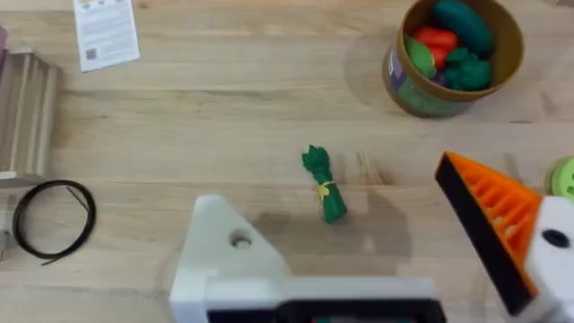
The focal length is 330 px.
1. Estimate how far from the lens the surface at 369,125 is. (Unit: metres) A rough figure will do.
0.47 metres
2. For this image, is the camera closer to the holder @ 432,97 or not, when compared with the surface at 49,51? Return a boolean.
true
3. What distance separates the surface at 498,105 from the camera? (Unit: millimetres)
478 millimetres
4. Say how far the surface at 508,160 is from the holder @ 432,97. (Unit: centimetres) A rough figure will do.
15 centimetres
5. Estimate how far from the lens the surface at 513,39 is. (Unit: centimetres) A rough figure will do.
40 centimetres
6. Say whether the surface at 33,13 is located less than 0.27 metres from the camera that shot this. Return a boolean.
false
